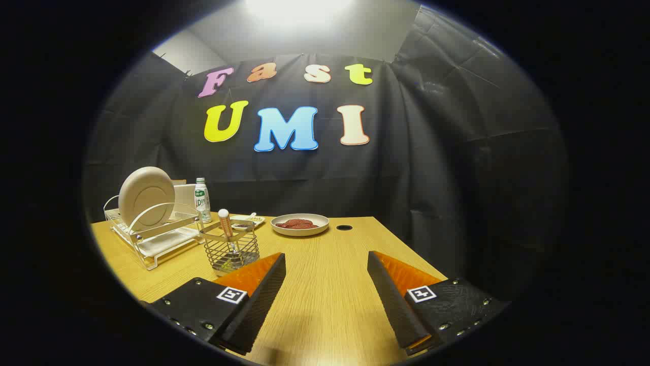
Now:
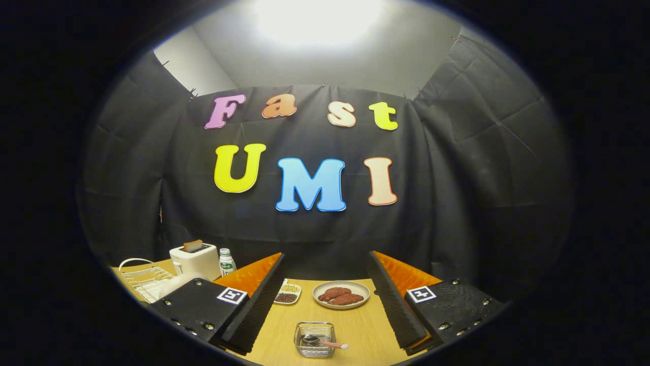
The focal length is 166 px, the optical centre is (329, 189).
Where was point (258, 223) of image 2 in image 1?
[239, 166]
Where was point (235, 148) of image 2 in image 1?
[223, 107]
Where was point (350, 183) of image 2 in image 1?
[323, 126]
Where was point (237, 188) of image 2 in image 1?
[222, 137]
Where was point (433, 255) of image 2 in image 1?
[412, 200]
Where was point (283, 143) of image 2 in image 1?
[263, 99]
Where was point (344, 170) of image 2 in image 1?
[316, 114]
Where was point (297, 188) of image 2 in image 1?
[273, 131]
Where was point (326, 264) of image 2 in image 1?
[299, 203]
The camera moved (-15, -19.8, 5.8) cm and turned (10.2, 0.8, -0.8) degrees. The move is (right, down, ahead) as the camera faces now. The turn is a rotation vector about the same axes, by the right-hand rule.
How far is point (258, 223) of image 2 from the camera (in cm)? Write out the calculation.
Same point in image 1: (239, 166)
Lens distortion: too large to triangulate
Depth by eye ≈ 74.3 cm
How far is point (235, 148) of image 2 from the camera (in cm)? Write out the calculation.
Same point in image 1: (223, 107)
Lens distortion: too large to triangulate
Depth by eye ≈ 79.3 cm
